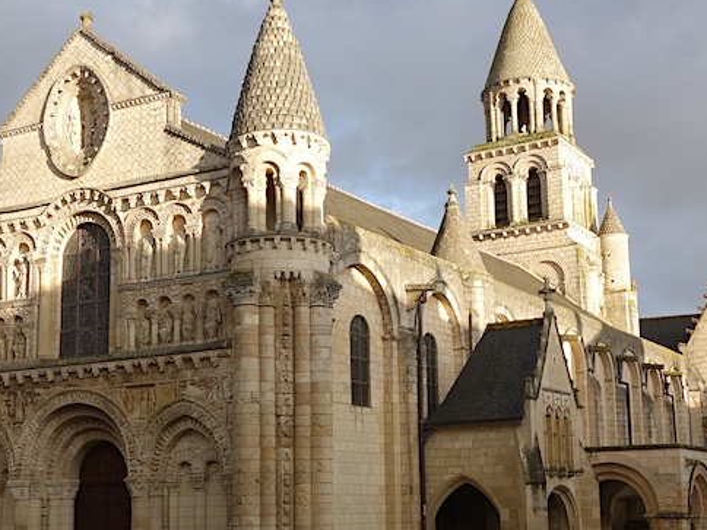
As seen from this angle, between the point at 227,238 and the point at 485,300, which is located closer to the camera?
the point at 227,238

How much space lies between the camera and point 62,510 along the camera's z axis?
31598mm

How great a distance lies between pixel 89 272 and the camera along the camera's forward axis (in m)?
32.7

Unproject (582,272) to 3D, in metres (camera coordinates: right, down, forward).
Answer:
(11.18, 0.36, 55.95)

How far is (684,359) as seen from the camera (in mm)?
57895

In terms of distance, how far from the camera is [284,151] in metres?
29.2

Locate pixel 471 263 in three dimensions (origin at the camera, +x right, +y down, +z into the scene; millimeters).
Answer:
(3866, -47, 37647)

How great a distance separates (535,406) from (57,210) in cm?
1471

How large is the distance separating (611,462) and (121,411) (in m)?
16.2

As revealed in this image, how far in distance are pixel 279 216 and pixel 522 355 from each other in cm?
845

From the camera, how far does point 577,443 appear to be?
32.8 m

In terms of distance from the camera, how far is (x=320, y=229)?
29323 millimetres

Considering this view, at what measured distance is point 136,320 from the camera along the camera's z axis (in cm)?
3109

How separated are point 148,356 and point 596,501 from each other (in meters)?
13.6

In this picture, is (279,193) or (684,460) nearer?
(279,193)

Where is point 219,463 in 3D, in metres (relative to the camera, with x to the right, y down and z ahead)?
(-3.37, 5.01, 28.84)

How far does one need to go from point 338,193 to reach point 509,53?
20.2m

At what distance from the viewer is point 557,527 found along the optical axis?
105 feet

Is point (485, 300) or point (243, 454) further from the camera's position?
point (485, 300)

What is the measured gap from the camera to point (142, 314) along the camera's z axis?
31.1 metres

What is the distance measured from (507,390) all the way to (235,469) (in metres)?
8.21
